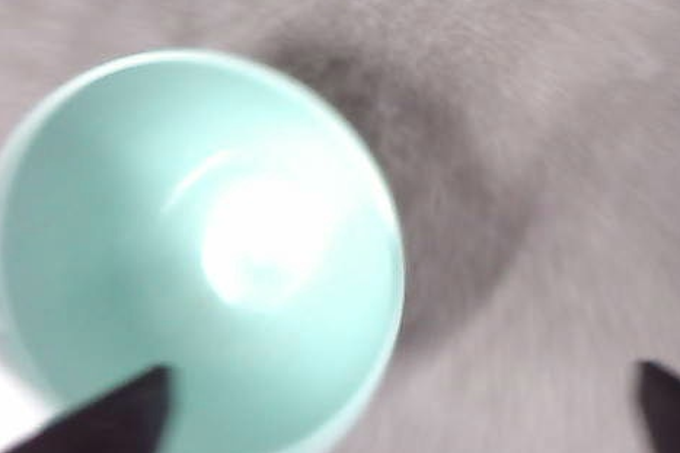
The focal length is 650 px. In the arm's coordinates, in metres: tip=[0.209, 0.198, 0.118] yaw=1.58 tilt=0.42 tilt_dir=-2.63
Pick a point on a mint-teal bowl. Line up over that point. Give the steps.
Mint-teal bowl: at (89, 169)
Going straight down, the gripper lands at: (468, 313)
Offset right in the picture ≈ -0.108 m
Offset up in the picture ≈ 0.045 m
Picture right, in the arm's axes = (cos(yaw), sin(yaw)) = (cos(1.58), sin(1.58)) = (-0.009, 1.000)
Picture up, in the arm's axes = (-sin(yaw), cos(yaw)) = (-1.000, -0.009)
Move = offset right × picture right + offset up × picture up = -0.108 × (-0.009, 1.000) + 0.045 × (-1.000, -0.009) = (-0.044, -0.108) m
Target = tip + move = (0.209, 0.198) + (-0.044, -0.108) = (0.165, 0.090) m
Distance to move = √((-0.044)² + (-0.108)²) = 0.117 m
Lined up before moving (within 0.02 m)? 0.117 ≥ 0.02, so no
